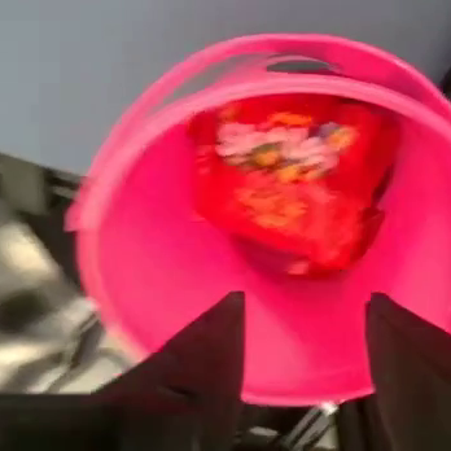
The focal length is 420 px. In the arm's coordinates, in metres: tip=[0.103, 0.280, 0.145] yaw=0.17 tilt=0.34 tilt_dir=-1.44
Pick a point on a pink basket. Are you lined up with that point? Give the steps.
Pink basket: at (161, 263)
Where the gripper would land: (295, 92)
Offset right in the image ≈ -0.061 m
Offset up in the image ≈ -0.046 m
Image right, in the arm's axes = (cos(yaw), sin(yaw)) = (cos(0.17), sin(0.17)) = (0.986, 0.169)
Image up, in the arm's axes = (-sin(yaw), cos(yaw)) = (-0.169, 0.986)
Move = offset right × image right + offset up × image up = -0.061 × (0.986, 0.169) + (-0.046) × (-0.169, 0.986) = (-0.052, -0.056) m
Target = tip + move = (0.103, 0.280) + (-0.052, -0.056) = (0.051, 0.224) m
Distance to move = √((-0.052)² + (-0.056)²) = 0.076 m
Lined up (within 0.02 m)? 0.076 ≥ 0.02, so no
